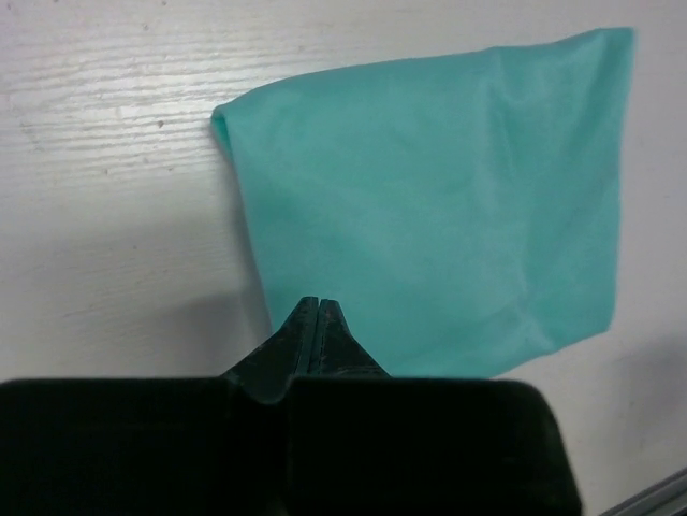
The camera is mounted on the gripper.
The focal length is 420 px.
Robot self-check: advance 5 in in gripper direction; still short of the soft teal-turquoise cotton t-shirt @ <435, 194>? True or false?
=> false
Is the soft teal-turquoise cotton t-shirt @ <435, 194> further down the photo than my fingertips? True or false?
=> false
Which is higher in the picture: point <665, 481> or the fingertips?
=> the fingertips
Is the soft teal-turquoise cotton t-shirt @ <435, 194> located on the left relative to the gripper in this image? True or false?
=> false
